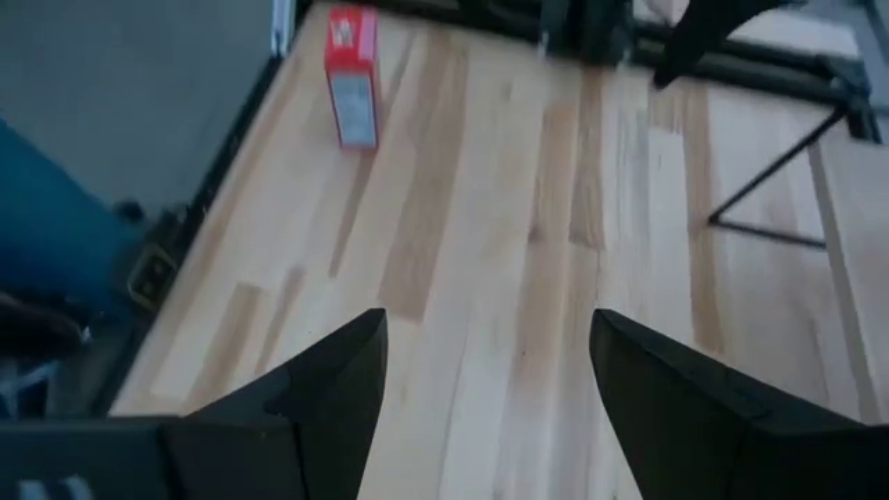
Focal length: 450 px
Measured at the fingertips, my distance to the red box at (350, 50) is 14.2 inches.
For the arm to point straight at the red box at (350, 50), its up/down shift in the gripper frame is 3.3 inches up.
